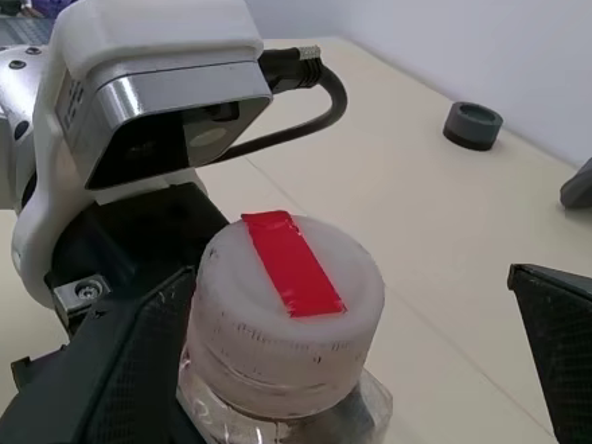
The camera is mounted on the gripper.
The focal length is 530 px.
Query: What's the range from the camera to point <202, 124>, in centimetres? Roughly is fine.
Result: 13 centimetres
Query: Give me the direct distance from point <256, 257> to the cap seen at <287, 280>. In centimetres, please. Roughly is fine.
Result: 1 centimetre
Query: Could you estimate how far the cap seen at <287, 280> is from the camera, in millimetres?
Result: 113 millimetres
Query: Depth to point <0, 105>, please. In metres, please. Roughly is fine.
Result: 0.19 metres
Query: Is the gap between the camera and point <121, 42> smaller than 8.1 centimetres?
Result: no
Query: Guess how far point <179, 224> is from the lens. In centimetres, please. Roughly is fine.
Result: 17 centimetres
